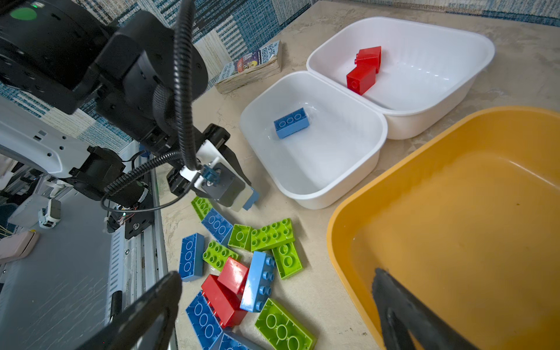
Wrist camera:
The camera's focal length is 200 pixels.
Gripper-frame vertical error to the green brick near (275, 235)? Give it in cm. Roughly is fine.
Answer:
down: 11
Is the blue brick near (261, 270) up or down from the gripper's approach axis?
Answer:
down
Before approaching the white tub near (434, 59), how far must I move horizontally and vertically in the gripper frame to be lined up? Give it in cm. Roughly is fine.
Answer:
right: 25 and up: 10
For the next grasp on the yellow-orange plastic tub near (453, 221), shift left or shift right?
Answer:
right
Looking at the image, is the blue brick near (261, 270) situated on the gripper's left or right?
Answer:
left
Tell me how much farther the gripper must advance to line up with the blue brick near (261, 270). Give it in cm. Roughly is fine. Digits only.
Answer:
11
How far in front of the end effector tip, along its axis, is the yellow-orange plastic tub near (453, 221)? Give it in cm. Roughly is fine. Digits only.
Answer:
11
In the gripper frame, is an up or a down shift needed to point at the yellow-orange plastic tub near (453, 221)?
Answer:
down
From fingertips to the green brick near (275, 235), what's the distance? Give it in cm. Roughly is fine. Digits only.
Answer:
18
